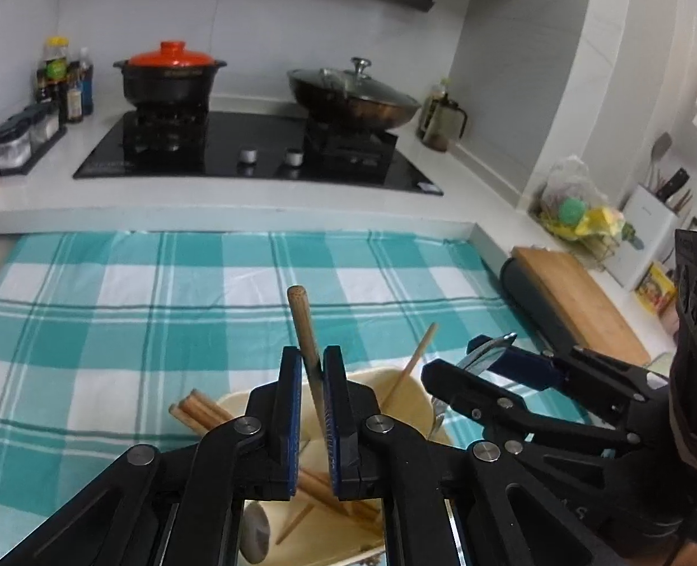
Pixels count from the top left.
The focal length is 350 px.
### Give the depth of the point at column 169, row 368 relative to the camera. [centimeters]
32.6

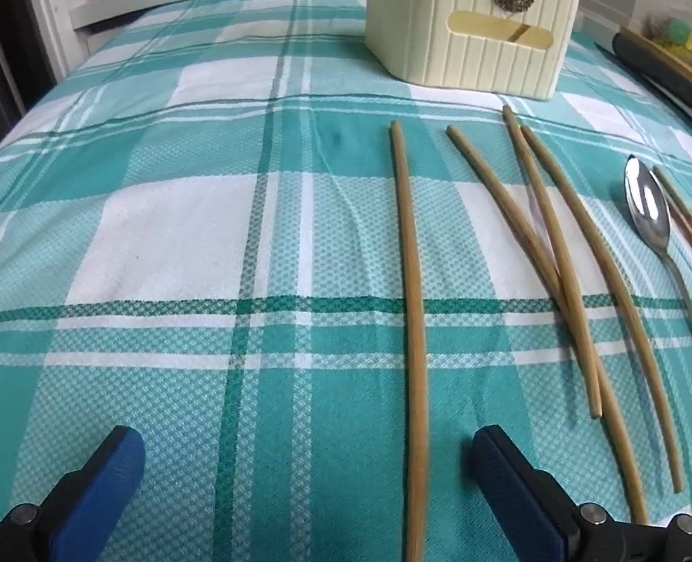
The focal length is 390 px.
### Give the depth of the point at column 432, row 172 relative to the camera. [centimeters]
19.3

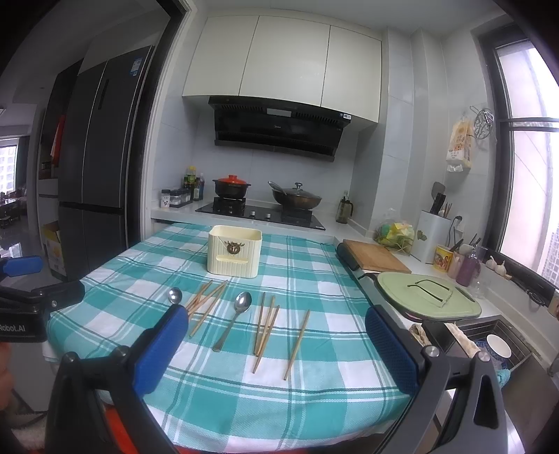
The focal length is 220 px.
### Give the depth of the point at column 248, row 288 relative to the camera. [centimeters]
58.8

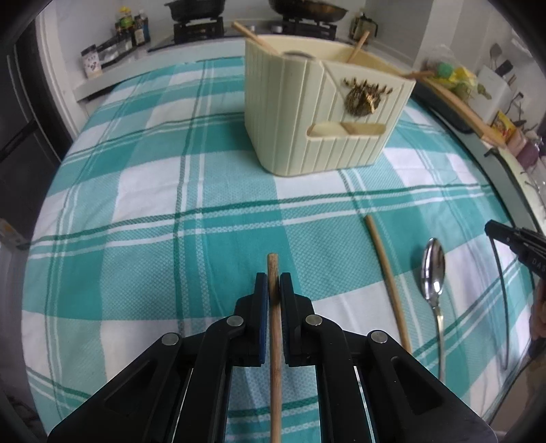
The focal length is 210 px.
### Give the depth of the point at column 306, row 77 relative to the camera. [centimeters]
12.0

